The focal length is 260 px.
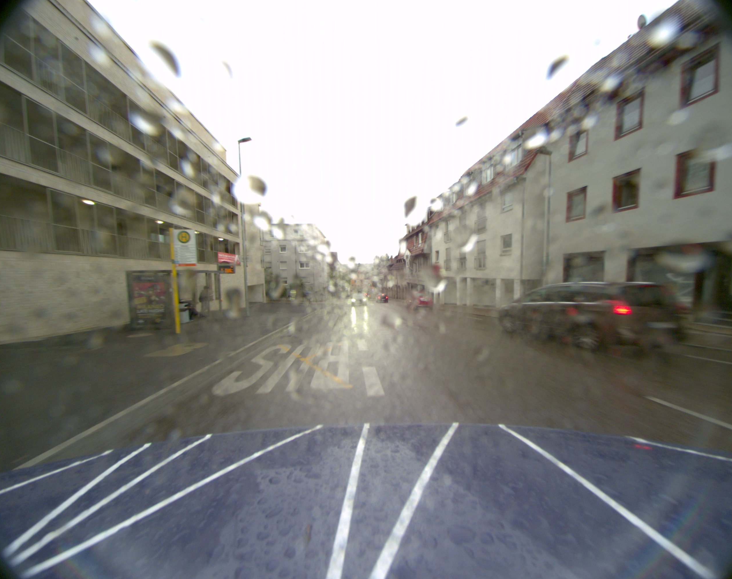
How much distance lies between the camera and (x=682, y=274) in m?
8.38

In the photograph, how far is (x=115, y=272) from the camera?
40.0 ft

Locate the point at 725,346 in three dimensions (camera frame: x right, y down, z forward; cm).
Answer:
(626, 99, 452)

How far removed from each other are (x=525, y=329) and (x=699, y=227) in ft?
19.6

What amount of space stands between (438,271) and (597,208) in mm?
18192

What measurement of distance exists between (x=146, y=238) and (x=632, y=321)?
771 inches

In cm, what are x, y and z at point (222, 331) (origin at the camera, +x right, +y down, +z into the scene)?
(-595, 172, 1092)

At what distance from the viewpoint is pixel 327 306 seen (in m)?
33.3

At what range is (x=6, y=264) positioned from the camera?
27.1 feet

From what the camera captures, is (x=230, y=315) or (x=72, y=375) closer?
(x=72, y=375)

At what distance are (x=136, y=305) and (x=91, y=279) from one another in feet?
8.18

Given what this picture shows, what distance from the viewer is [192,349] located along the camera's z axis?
736 centimetres

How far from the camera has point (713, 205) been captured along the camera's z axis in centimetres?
750

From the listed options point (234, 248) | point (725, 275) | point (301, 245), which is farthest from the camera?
point (301, 245)

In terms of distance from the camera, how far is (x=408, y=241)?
42.1 meters

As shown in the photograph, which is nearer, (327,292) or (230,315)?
(230,315)

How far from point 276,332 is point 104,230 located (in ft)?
37.7

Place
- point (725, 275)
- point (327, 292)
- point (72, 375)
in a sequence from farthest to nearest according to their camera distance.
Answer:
point (327, 292), point (725, 275), point (72, 375)

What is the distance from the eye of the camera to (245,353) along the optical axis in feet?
22.8

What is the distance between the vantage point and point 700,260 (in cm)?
784

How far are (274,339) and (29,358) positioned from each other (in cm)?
601

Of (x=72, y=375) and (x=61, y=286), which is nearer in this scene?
(x=72, y=375)

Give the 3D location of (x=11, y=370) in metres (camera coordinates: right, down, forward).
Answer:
(-7.55, 1.73, 5.64)
